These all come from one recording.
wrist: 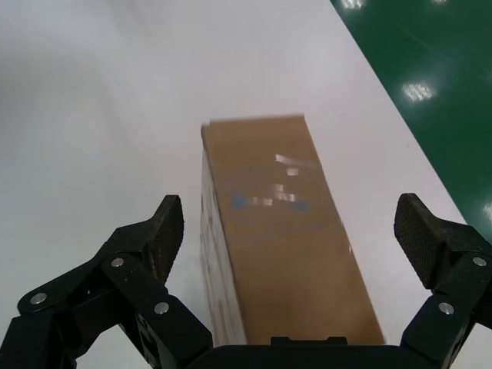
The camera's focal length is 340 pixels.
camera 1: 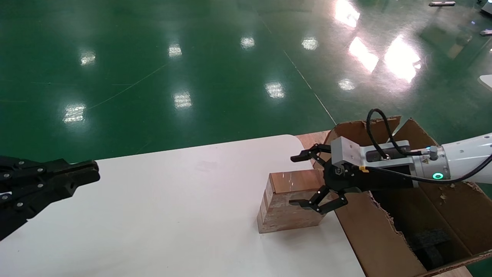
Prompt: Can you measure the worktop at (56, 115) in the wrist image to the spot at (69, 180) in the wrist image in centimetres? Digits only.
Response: 8.9

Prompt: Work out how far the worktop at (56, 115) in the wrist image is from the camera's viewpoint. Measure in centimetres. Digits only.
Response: 40.6

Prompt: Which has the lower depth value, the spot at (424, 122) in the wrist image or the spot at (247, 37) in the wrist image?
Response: spot at (247, 37) in the wrist image

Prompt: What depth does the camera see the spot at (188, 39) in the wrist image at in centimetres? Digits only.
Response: 47.5

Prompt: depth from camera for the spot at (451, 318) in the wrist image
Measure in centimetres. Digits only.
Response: 7.5

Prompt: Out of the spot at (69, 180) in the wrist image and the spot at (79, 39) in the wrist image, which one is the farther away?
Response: spot at (79, 39) in the wrist image

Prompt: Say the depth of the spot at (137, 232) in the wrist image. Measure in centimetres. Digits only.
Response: 12.1

